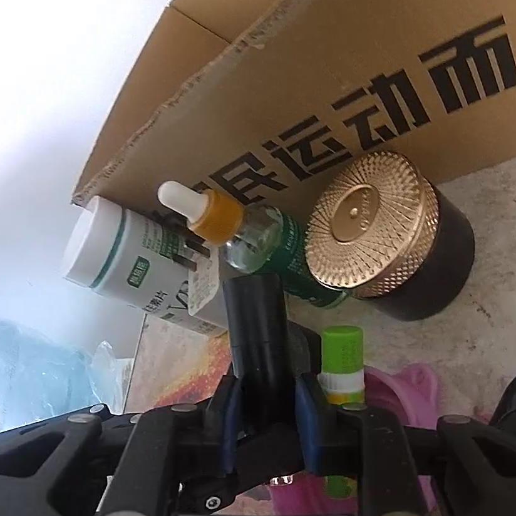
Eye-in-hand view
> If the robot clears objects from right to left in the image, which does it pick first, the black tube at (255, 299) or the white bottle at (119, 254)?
the black tube
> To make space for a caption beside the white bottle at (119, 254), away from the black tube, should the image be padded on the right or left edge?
left
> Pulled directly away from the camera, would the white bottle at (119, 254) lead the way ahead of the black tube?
yes
